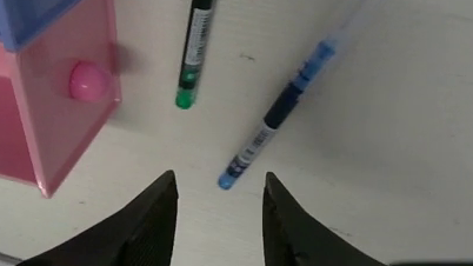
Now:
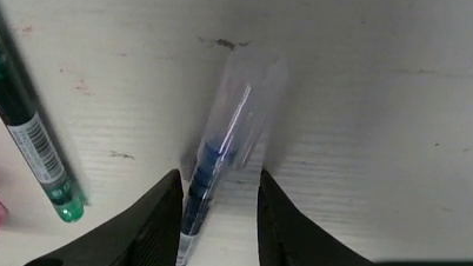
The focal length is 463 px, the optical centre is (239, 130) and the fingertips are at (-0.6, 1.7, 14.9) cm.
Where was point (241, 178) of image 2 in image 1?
[323, 87]
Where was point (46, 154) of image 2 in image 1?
[203, 40]
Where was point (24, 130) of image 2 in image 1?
[203, 14]
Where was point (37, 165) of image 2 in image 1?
[193, 47]
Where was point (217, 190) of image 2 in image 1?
[302, 96]
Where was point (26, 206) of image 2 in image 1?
[140, 98]
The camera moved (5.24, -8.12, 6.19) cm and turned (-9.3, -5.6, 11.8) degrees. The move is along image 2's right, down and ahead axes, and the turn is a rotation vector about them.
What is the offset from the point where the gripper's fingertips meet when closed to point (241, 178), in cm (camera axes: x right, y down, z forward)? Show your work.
In image 1: (323, 87)
Lens distortion: small
With the camera's turn undone = (323, 87) rotated by (9.3, 5.6, -11.8) degrees = (355, -14)
Parallax in y = -14 − 178 = -192 px
Pixels from centre = -14 − 130 = -144 px
Depth = (focal length × move down − pixels from centre × move ahead) ÷ parallax = (463 × (-8.12) − (-144) × 6.19) ÷ (-192) = (-3759.56 − (-891.36)) ÷ (-192) = -2868.2 ÷ (-192) = 14.9 cm
Right of the camera = (x − centre x) × depth ÷ focal length = (241 − 239) × 14.9 ÷ 463 = 0.1 cm
Down from the camera = (y − centre y) × depth ÷ focal length = (178 − 130) × 14.9 ÷ 463 = 1.5 cm
Offset = (right, down, depth) − fingertips = (0.1, 1.5, 14.9) − (-0.6, 1.7, 14.9) = (0.7, -0.2, 0.0) cm
Between the fingers? yes
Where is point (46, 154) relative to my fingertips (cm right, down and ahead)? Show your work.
In image 1: (203, 40)
Lens distortion: small
With the camera's turn undone = (203, 40) rotated by (9.3, 5.6, -11.8) degrees = (221, -35)
Parallax in y = -35 − 154 = -189 px
Pixels from centre = -35 − 130 = -165 px
Depth = (focal length × move down − pixels from centre × move ahead) ÷ parallax = (463 × (-8.12) − (-165) × 6.19) ÷ (-189) = (-3759.56 − (-1021.35)) ÷ (-189) = -2738.21 ÷ (-189) = 14.5 cm
Right of the camera = (x − centre x) × depth ÷ focal length = (46 − 239) × 14.5 ÷ 463 = -6.0 cm
Down from the camera = (y − centre y) × depth ÷ focal length = (154 − 130) × 14.5 ÷ 463 = 0.8 cm
Offset = (right, down, depth) − fingertips = (-6.0, 0.8, 14.5) − (-0.6, 1.7, 14.9) = (-5.4, -0.9, -0.4) cm
Between the fingers? no
